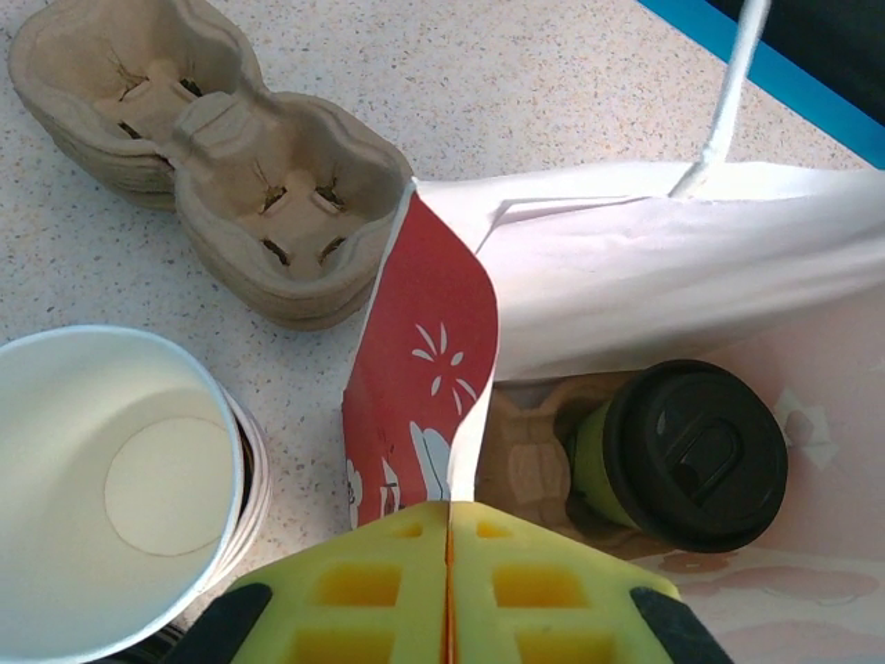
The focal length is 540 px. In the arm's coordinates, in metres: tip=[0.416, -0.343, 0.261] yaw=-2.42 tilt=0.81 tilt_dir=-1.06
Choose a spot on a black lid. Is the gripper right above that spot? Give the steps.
Black lid: at (699, 454)
Spot straight below the gripper: (361, 512)
Gap right in the image ≈ 0.141 m
Gap up in the image ≈ 0.027 m
Image right, in the arm's axes = (cos(yaw), sin(yaw)) = (cos(-2.42), sin(-2.42)) = (-0.751, -0.661)
Image up, in the arm's axes = (-sin(yaw), cos(yaw)) = (0.661, -0.751)
Move = gap right × image right + gap up × image up = 0.141 × (-0.751, -0.661) + 0.027 × (0.661, -0.751) = (-0.088, -0.113) m
Goal = tip + move = (0.416, -0.343) + (-0.088, -0.113) = (0.328, -0.456) m
Distance to move = √((-0.088)² + (-0.113)²) = 0.143 m
Lined up (within 0.02 m)? 0.143 ≥ 0.02, so no
